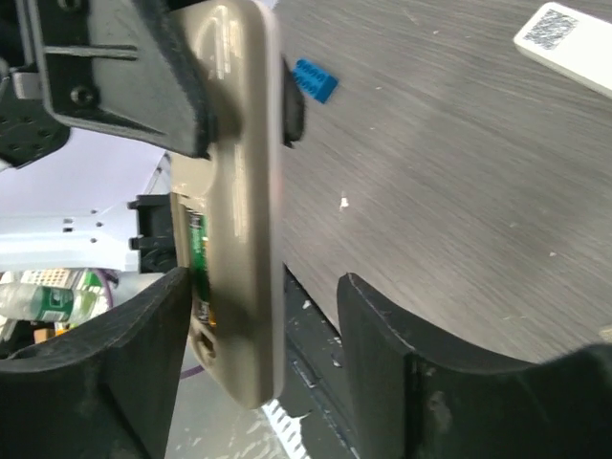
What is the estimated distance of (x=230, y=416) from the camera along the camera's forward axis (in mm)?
486

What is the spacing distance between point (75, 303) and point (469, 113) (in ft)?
2.353

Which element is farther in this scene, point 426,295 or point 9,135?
point 426,295

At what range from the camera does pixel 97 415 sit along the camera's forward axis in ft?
0.214

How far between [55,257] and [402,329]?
0.396m

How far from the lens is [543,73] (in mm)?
340

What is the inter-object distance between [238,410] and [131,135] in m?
0.432

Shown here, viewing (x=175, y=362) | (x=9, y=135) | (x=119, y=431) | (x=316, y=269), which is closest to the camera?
(x=119, y=431)

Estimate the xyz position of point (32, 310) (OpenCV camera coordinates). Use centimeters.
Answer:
(-47.9, 14.2, 68.1)

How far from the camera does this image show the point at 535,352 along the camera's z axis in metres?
0.303

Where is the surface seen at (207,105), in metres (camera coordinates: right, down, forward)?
(-0.024, -0.030, 0.099)

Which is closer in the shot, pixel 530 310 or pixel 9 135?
pixel 9 135

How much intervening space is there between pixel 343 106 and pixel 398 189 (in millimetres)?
132

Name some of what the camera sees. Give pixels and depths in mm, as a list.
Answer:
- remote control (232, 191): 115 mm
- white remote (605, 57): 294 mm

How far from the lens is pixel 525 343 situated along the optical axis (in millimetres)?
308

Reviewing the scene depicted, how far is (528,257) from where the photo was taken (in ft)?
1.048

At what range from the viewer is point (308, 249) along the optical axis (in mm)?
466

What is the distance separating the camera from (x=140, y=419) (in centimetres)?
8.8
